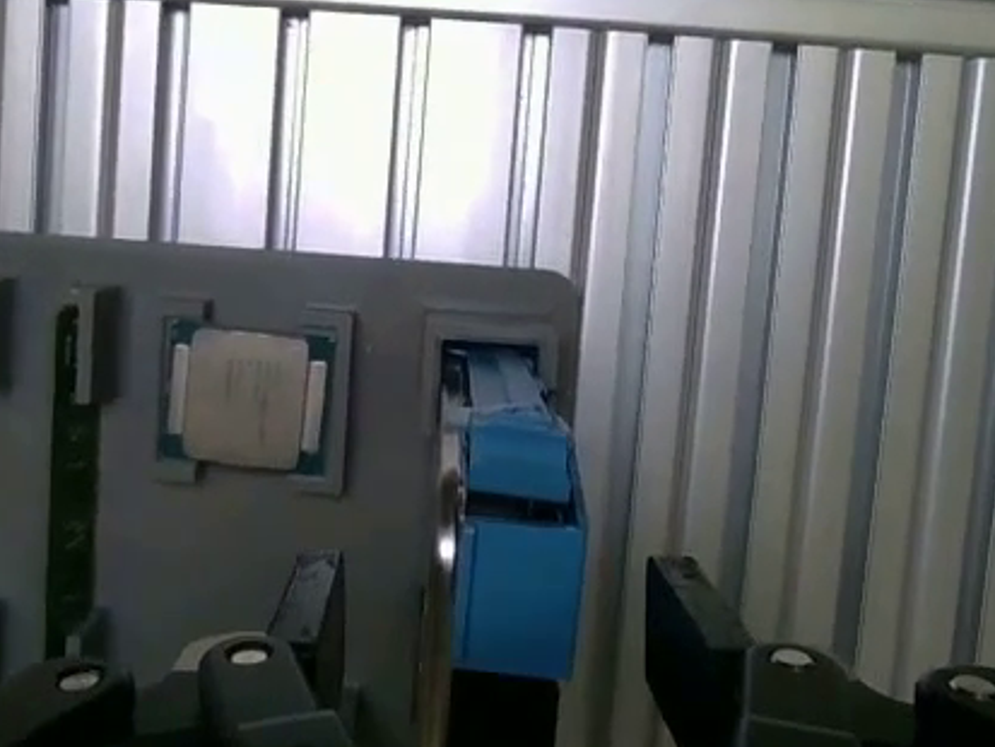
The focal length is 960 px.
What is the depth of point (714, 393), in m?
0.31
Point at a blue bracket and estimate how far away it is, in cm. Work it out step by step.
Location: (521, 560)
Edges: (466, 513), (584, 513)
Size in pixels = 584 − 466 = 118 px
Physical size ≈ 2.1 cm
Depth = focal length × physical size / size in pixels = 960 × 2.1 / 118 = 17.1 cm
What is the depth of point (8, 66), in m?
0.31
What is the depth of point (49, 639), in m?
0.29
